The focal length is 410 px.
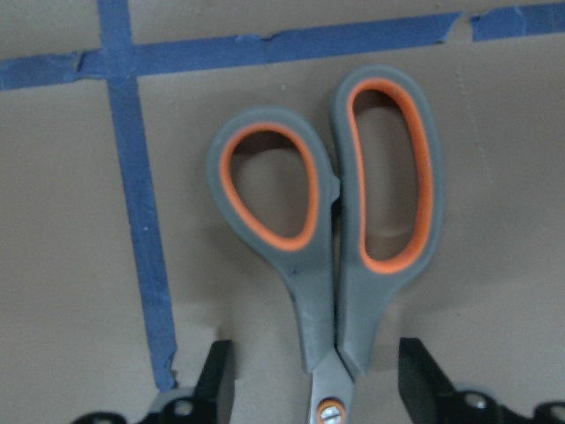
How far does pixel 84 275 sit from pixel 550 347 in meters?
0.176

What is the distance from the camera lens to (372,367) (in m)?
0.155

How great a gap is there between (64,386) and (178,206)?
80 mm

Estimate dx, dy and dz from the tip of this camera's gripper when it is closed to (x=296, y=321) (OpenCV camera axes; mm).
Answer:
(-7, -17, -9)

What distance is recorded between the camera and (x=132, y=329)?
0.149 meters

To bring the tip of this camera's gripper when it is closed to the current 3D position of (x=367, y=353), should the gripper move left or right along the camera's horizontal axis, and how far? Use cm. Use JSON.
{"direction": "right", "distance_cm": 1.9}

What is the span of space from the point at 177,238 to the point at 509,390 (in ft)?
0.457

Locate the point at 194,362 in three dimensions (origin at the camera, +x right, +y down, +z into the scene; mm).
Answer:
(-33, 55, 151)

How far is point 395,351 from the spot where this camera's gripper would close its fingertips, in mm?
34

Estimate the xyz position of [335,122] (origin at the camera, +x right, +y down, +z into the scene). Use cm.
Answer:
(1.7, -3.0, 13.9)

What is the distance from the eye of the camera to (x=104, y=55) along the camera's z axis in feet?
0.445

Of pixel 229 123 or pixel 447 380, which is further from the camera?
pixel 229 123

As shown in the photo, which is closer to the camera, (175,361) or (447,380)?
(447,380)

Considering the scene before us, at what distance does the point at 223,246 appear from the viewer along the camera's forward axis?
0.146 metres

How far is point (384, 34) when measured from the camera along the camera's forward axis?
0.456 feet

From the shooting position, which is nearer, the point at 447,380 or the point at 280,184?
the point at 447,380

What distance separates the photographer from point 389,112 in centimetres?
14.2

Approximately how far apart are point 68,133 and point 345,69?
0.096 m

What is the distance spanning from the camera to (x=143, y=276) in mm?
146

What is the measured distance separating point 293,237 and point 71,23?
103 mm

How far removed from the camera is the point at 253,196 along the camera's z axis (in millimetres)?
144

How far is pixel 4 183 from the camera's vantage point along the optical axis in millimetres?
140

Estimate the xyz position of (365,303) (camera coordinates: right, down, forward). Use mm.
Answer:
(29, 32, 145)

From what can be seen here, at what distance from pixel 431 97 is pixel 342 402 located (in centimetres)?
11.4
